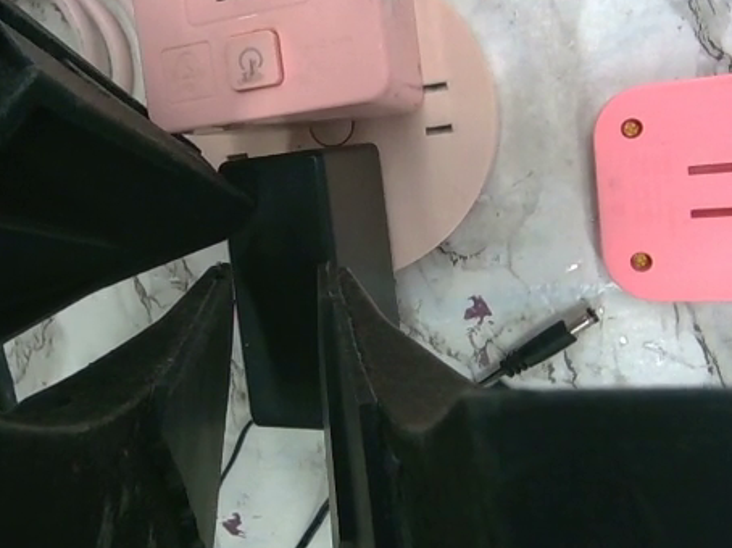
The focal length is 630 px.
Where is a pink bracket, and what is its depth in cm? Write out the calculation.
Position in the image: (707, 161)
Edge pixels: (705, 78), (705, 300)
Apparent size = 300 − 78 = 222 px
Actual size ≈ 6.4 cm
Distance from the camera = focal length × actual size ÷ apparent size = 630 × 6.4 ÷ 222 = 18.2 cm
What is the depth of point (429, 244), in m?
0.194
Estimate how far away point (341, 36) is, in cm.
13.6
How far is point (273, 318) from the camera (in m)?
0.162
